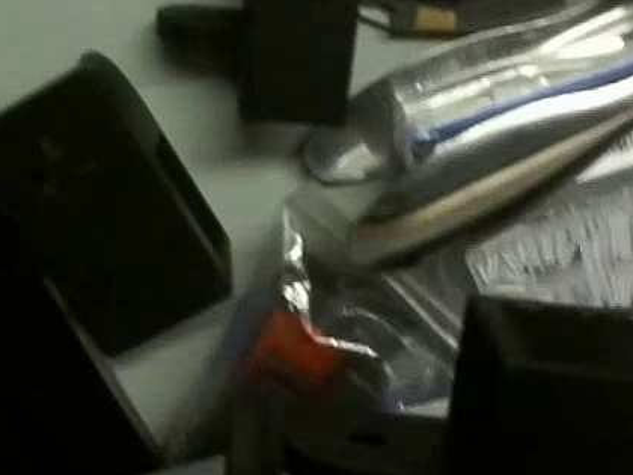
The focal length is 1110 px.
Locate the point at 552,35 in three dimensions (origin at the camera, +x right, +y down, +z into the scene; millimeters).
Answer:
(71, -61, 343)

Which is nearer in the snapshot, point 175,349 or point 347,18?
point 347,18

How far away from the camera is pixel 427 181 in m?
0.322

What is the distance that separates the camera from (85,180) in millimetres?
314

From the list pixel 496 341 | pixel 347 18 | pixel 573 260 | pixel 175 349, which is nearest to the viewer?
pixel 496 341

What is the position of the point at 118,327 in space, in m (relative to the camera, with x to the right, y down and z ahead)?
(-0.060, 0.027, 0.329)

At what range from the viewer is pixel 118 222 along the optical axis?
319 millimetres

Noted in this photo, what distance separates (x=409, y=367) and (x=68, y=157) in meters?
0.123

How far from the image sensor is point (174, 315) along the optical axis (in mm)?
331

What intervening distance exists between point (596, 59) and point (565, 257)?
2.39 inches

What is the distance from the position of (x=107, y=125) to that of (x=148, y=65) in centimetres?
4.1

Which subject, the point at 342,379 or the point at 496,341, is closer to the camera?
the point at 496,341

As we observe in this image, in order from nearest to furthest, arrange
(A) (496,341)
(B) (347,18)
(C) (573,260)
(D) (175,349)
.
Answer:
(A) (496,341)
(B) (347,18)
(C) (573,260)
(D) (175,349)

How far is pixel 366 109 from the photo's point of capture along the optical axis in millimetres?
347

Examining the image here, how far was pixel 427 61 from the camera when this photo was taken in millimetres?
345

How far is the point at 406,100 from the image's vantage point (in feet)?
1.121

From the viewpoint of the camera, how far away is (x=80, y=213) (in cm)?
31.7

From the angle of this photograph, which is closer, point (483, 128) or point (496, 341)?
point (496, 341)

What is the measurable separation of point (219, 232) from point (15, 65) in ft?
0.267

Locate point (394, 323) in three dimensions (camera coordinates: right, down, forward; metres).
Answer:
(0.024, 0.027, 0.345)

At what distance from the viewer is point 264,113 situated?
320 millimetres

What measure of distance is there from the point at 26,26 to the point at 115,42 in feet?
0.088

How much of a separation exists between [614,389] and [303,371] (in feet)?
0.736
